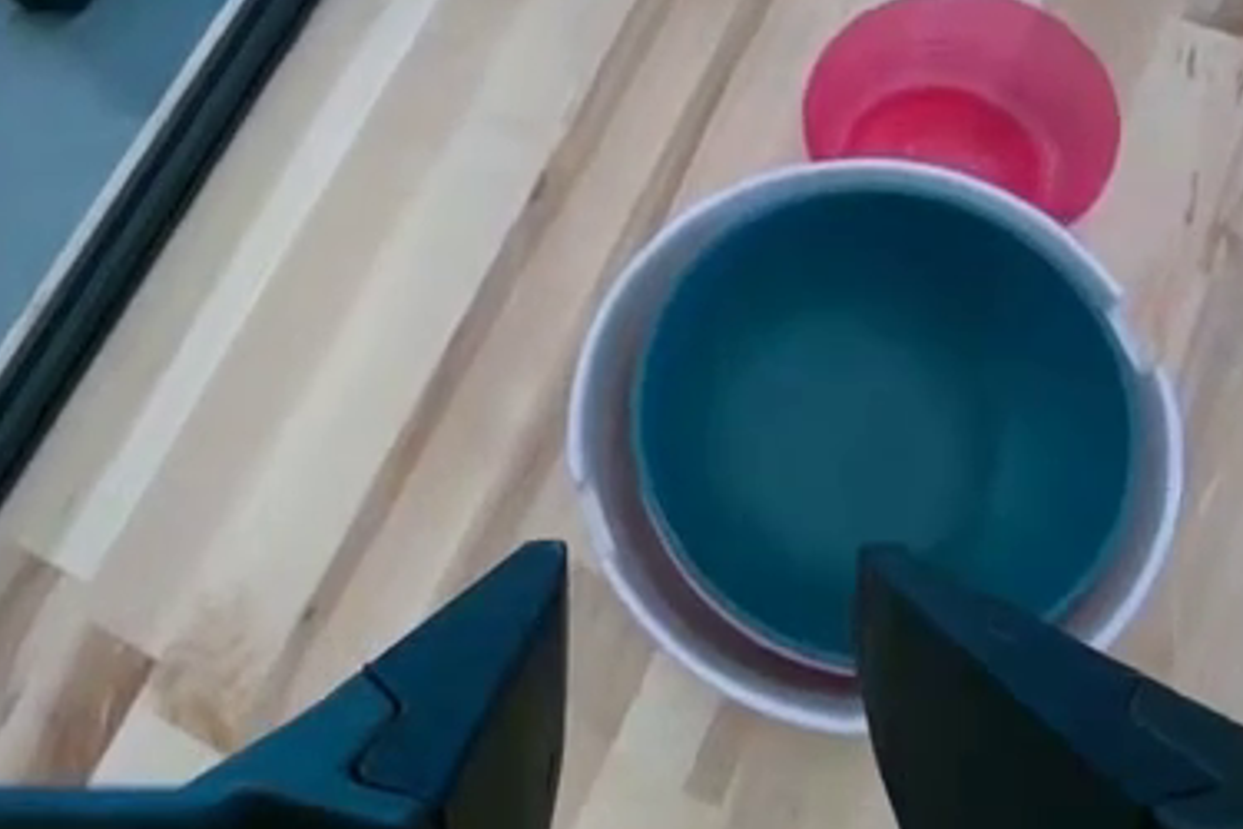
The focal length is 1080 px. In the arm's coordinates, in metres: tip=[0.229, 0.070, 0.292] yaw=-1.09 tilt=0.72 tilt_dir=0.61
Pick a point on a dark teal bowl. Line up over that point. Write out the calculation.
Dark teal bowl: at (886, 439)
Going straight down, the gripper lands at: (725, 752)
Error right in the picture ≈ 0.059 m
Error up in the picture ≈ 0.099 m
Picture right, in the arm's axes = (cos(yaw), sin(yaw)) = (cos(-1.09), sin(-1.09)) = (0.462, -0.887)
Picture up, in the arm's axes = (-sin(yaw), cos(yaw)) = (0.887, 0.462)
Move = error right * picture right + error up * picture up = 0.059 * (0.462, -0.887) + 0.099 * (0.887, 0.462) = (0.115, -0.007) m
Target = tip + move = (0.229, 0.070) + (0.115, -0.007) = (0.344, 0.063) m
Length of the move = sqrt(0.115^2 + (-0.007)^2) = 0.115 m
Lined up already (within 0.02 m)? 0.115 >= 0.02, so no
